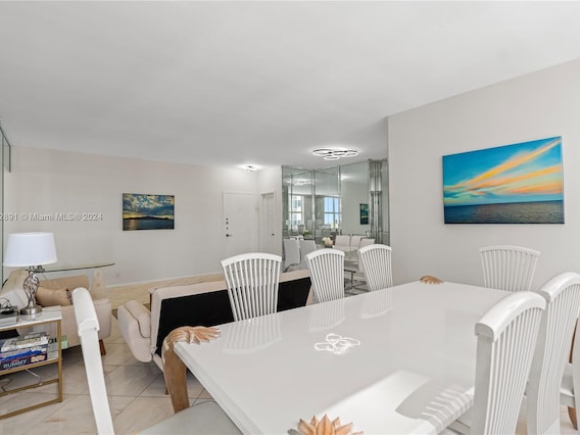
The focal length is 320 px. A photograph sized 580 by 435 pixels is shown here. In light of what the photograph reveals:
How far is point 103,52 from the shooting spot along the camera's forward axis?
8.09ft

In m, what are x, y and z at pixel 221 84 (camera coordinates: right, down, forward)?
(-0.65, -1.26, 3.03)

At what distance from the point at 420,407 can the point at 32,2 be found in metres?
2.79

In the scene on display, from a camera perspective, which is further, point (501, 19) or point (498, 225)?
point (498, 225)

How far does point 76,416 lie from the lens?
2.14m

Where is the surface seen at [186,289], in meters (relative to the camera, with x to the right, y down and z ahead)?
(-0.73, 0.51, 2.28)

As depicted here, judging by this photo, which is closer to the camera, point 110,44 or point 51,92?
point 110,44

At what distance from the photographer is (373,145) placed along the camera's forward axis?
5.49 metres

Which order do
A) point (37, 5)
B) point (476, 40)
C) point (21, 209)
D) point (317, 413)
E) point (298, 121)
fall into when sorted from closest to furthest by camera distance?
point (317, 413) < point (37, 5) < point (476, 40) < point (298, 121) < point (21, 209)

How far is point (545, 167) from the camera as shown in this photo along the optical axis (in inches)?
107

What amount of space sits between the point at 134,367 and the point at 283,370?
2.31 metres

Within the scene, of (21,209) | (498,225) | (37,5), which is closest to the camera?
(37,5)

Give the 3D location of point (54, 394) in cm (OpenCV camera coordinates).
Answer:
(-173, 131, 240)

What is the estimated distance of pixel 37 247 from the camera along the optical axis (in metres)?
2.44

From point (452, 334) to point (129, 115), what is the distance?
4062mm

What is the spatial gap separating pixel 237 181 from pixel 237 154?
1.85 meters

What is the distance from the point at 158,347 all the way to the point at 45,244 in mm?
1196

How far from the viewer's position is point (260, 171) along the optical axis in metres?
8.33

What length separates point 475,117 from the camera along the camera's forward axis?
3.18 metres

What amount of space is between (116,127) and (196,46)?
102 inches

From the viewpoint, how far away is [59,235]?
5.72 meters

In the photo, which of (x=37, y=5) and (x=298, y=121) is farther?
(x=298, y=121)

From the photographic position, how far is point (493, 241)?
10.1 feet
